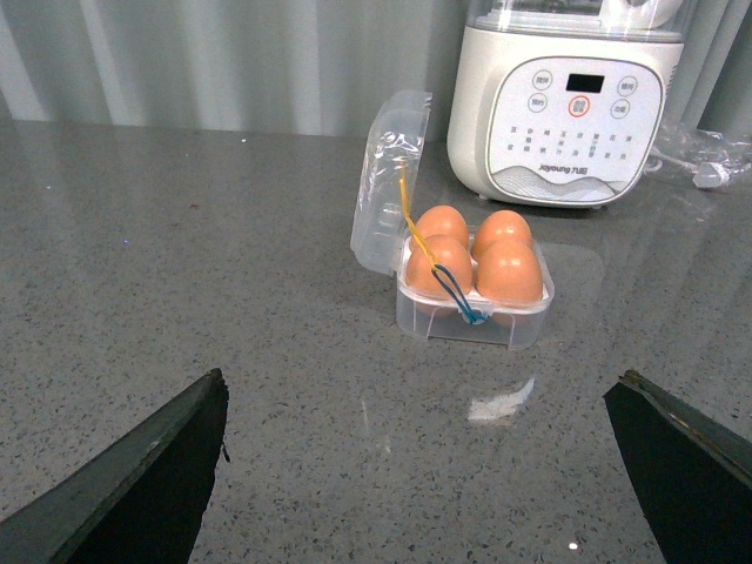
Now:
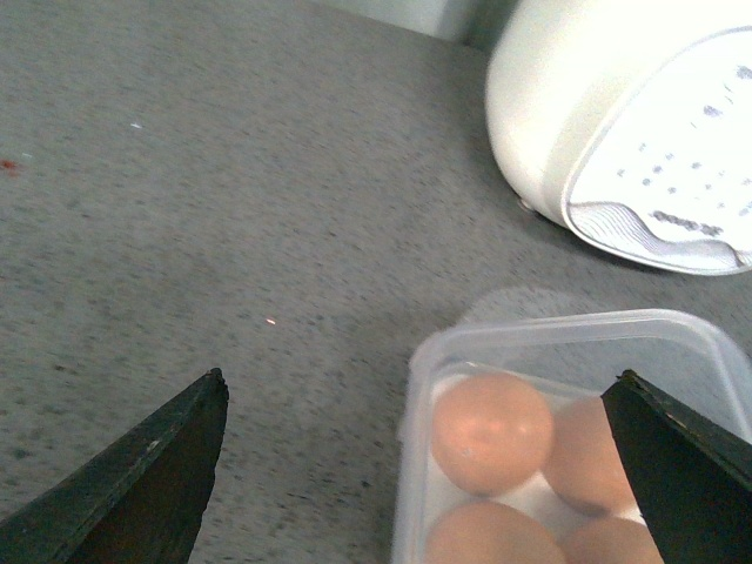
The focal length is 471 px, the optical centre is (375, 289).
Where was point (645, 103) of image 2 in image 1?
[504, 106]
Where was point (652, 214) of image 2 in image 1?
[540, 168]
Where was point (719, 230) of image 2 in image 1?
[585, 169]
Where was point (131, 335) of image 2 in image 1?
[260, 250]
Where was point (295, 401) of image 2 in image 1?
[344, 266]
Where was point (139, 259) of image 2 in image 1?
[260, 228]
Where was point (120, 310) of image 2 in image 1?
[253, 243]
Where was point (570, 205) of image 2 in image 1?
[492, 174]
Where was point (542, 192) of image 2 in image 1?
[479, 176]
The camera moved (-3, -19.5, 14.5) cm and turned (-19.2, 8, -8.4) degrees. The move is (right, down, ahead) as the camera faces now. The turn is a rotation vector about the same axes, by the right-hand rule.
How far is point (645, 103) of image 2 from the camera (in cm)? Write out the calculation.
In image 1: (504, 106)
Lens distortion: small
Corrected for the turn = (504, 106) rotated by (19.2, -8, 8.4) degrees = (497, -78)
Shift in y = -78 − 103 = -181 px
Pixels from centre = -78 − 289 = -367 px
Depth = (focal length × move down − pixels from centre × move ahead) / shift = (471 × (-19.5) − (-367) × 14.5) / (-181) = (-9184.5 − (-5321.5)) / (-181) = -3863 / (-181) = 21.3 cm
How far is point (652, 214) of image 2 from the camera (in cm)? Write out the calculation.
In image 1: (540, 168)
Lens distortion: small
Corrected for the turn = (540, 168) rotated by (19.2, -8, 8.4) degrees = (517, 12)
Shift in y = 12 − 214 = -202 px
Pixels from centre = 12 − 289 = -277 px
Depth = (focal length × move down − pixels from centre × move ahead) / shift = (471 × (-19.5) − (-277) × 14.5) / (-202) = (-9184.5 − (-4016.5)) / (-202) = -5168 / (-202) = 25.6 cm
